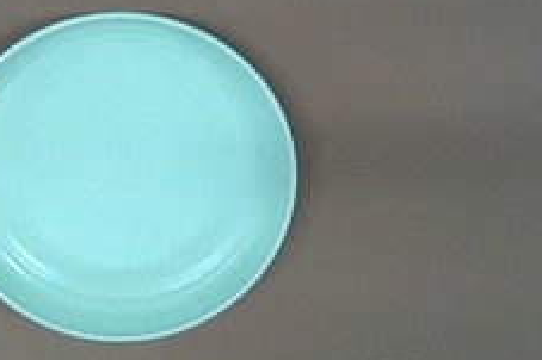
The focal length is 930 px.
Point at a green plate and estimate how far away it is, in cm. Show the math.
Location: (120, 175)
Edges: (120, 13), (120, 342)
Span in pixels = 342 - 13 = 329 px
Physical span ≈ 19.8 cm
Depth = focal length · physical span / span in pixels = 930 · 19.8 / 329 = 56.0 cm
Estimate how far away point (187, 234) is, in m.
0.55
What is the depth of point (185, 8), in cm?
52.2
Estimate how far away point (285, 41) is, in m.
0.53
